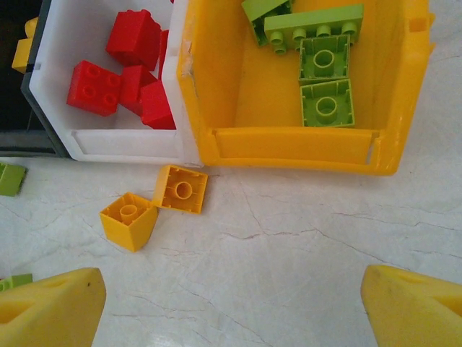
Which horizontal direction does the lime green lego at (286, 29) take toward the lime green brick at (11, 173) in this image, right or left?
Left
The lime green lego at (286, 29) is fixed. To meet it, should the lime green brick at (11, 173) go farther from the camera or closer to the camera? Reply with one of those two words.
Closer
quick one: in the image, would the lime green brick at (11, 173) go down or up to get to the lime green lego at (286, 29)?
Up
